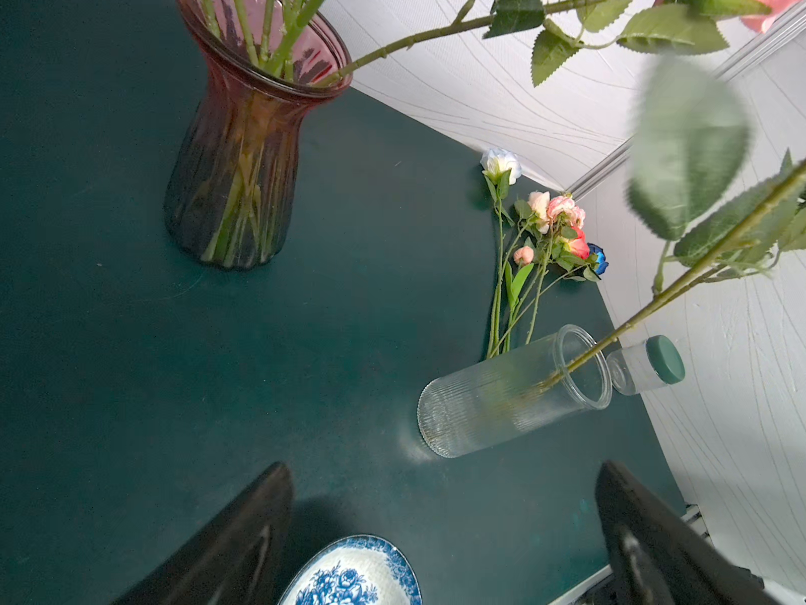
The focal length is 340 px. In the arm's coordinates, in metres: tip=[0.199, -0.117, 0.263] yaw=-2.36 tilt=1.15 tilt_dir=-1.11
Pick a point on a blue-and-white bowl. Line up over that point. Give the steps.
Blue-and-white bowl: pixel (359, 572)
Going straight down, the gripper lands at: (260, 511)
Error right in the picture ≈ 0.081 m
Error up in the picture ≈ -0.039 m
Picture right, in the arm's axes = (cos(yaw), sin(yaw)) = (cos(-2.36), sin(-2.36)) = (-0.710, -0.704)
Picture up, in the arm's axes = (-sin(yaw), cos(yaw)) = (0.704, -0.710)
Move = error right × picture right + error up × picture up = 0.081 × (-0.710, -0.704) + (-0.039) × (0.704, -0.710) = (-0.085, -0.029) m
Target = tip + move = (0.199, -0.117) + (-0.085, -0.029) = (0.114, -0.146) m
Length of the move = √((-0.085)² + (-0.029)²) = 0.090 m
Lined up to begin with (within 0.02 m)? 0.090 ≥ 0.02, so no
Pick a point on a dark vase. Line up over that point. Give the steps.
Dark vase: pixel (228, 198)
Going straight down, the gripper lands at: (260, 511)
Error right in the picture ≈ -0.096 m
Error up in the picture ≈ 0.200 m
Picture right, in the arm's axes = (cos(yaw), sin(yaw)) = (cos(-2.36), sin(-2.36)) = (-0.710, -0.704)
Picture up, in the arm's axes = (-sin(yaw), cos(yaw)) = (0.704, -0.710)
Move = error right × picture right + error up × picture up = -0.096 × (-0.710, -0.704) + 0.200 × (0.704, -0.710) = (0.209, -0.074) m
Target = tip + move = (0.199, -0.117) + (0.209, -0.074) = (0.408, -0.191) m
Length of the move = √(0.209² + (-0.074)²) = 0.222 m
Lined up to begin with (within 0.02 m)? 0.222 ≥ 0.02, so no
